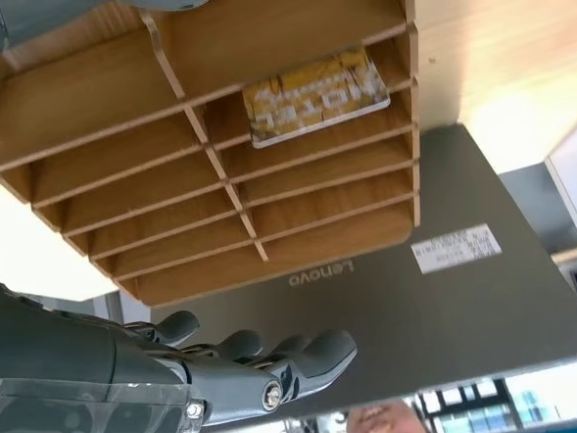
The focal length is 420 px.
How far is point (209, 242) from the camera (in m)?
0.261
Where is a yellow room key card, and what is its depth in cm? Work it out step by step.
Pixel: (328, 92)
Endpoints: (249, 118), (378, 75)
Size in pixels = sqrt((378 - 249)^2 + (118 - 75)^2) = 136 px
Physical size ≈ 5.1 cm
Distance = focal length * physical size / size in pixels = 420 * 5.1 / 136 = 15.8 cm
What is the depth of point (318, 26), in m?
0.174
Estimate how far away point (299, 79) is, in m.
0.171
